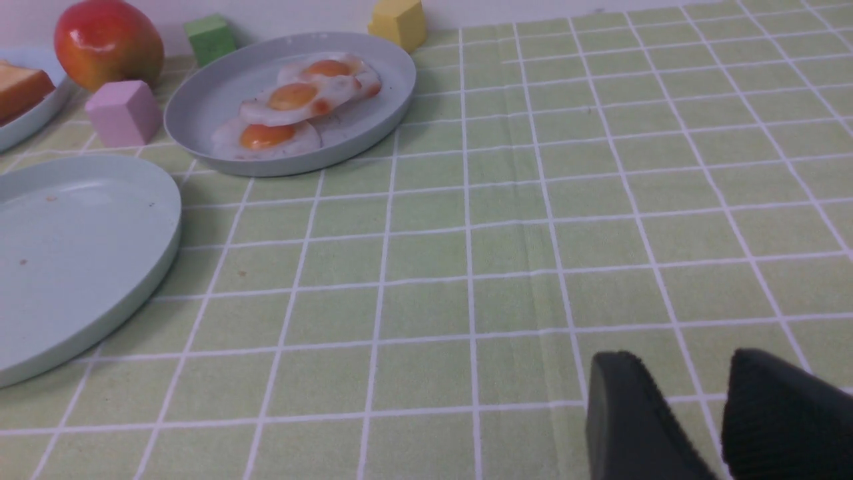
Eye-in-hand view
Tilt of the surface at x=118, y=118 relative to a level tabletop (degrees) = 89°
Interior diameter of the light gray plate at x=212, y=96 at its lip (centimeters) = 17.8 cm
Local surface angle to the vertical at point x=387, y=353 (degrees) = 90°
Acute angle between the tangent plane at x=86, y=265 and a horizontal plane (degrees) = 1°
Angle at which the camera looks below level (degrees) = 43°
